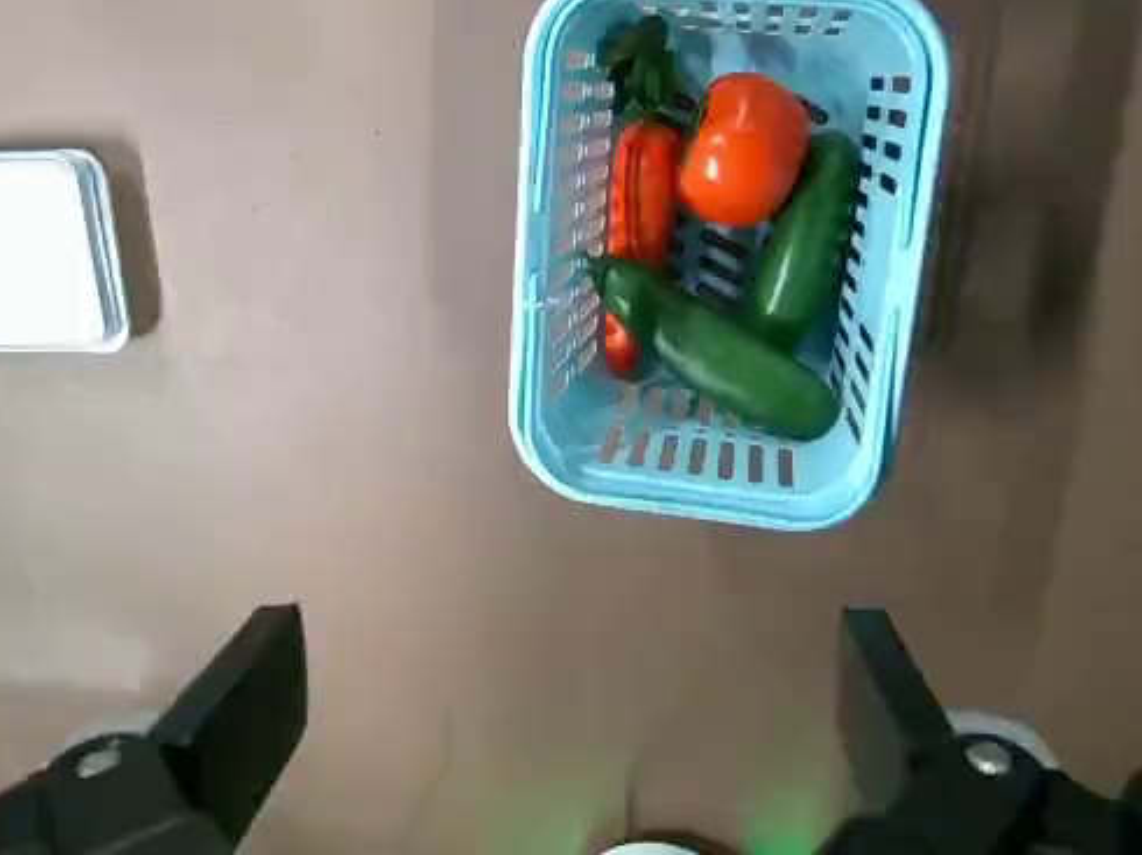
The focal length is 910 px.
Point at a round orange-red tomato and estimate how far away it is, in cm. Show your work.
Location: (742, 147)
Opposite edges: (719, 224), (773, 80)
Apparent size = √((773 − 719)² + (224 − 80)²) = 154 px
Real size ≈ 8.6 cm
Distance = focal length × real size / apparent size = 910 × 8.6 / 154 = 50.8 cm
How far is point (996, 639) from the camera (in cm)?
63.0
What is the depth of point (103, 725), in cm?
77.0
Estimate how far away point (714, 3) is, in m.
0.457
